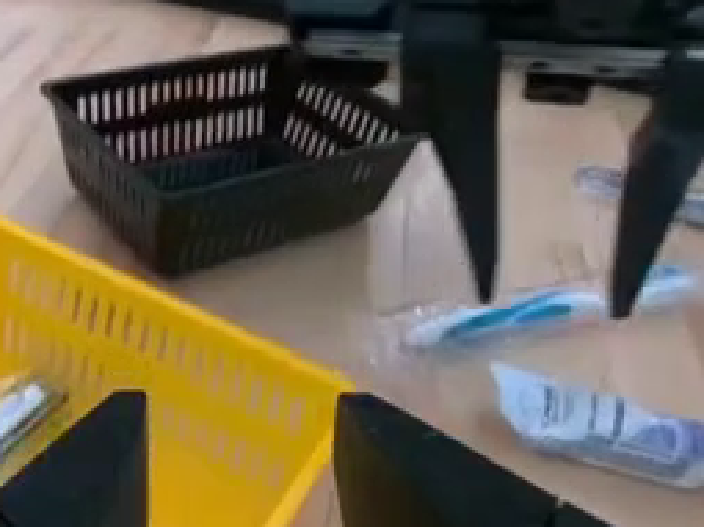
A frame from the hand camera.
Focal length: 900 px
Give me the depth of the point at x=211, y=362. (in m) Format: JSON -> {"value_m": 0.287}
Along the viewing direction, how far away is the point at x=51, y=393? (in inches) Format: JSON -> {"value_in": 11.9}
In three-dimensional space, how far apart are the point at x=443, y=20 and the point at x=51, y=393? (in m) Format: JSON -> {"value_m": 0.179}
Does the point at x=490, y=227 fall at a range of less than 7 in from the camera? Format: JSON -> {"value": false}
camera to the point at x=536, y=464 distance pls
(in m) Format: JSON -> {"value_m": 0.351}
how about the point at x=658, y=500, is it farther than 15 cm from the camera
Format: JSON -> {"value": true}
